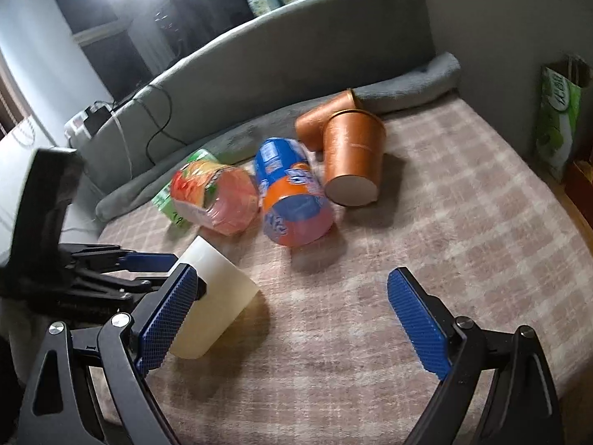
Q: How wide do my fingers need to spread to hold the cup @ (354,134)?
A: 5.7 centimetres.
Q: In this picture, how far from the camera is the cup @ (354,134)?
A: 23.8 centimetres.
